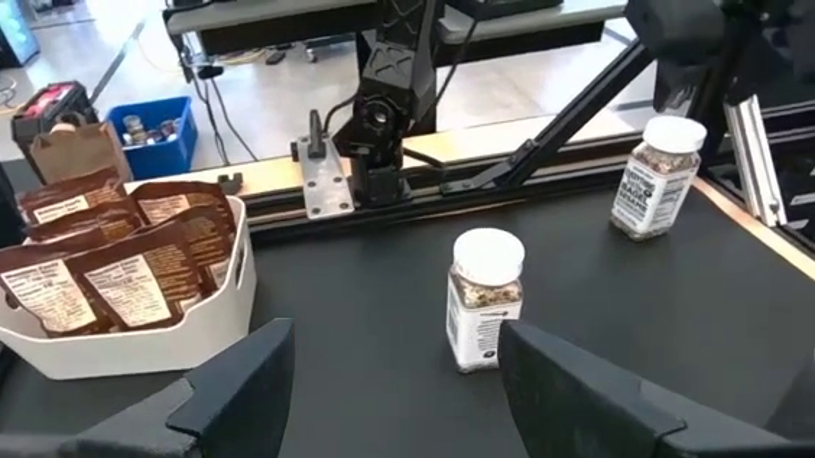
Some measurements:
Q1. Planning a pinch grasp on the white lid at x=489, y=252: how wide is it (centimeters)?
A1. It's about 4.4 cm across.

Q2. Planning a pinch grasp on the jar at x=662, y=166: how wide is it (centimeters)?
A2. It's about 5.6 cm across.

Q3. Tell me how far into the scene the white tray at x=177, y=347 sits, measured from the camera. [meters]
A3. Depth: 0.361 m.

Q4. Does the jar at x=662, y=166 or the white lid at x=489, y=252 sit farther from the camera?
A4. The jar, it's more distant.

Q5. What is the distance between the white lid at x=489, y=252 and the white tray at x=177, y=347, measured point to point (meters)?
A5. ~0.243 m

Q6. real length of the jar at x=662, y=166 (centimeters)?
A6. Approximately 11.4 cm.

